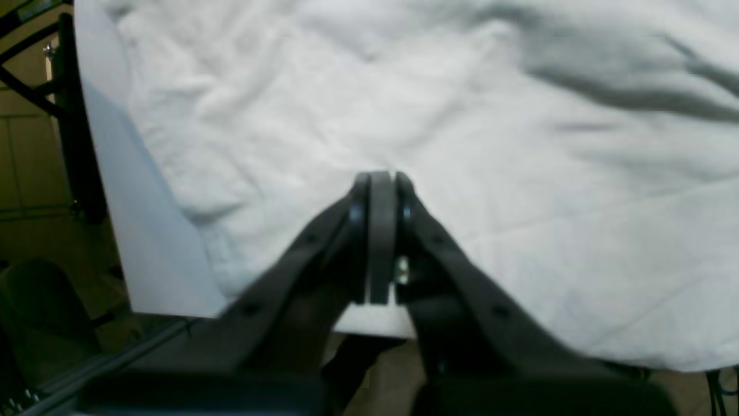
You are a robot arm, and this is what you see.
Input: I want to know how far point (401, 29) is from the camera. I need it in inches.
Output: Close to 6.2 in.
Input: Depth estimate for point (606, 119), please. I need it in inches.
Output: Roughly 5.3 in from the viewpoint.
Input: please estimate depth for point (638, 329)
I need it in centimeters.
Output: Depth: 14.6 cm.
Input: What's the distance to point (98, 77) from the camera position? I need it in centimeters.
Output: About 24.4 cm from the camera.
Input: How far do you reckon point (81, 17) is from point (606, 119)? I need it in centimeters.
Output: roughly 36.6 cm
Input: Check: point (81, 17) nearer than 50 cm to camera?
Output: Yes
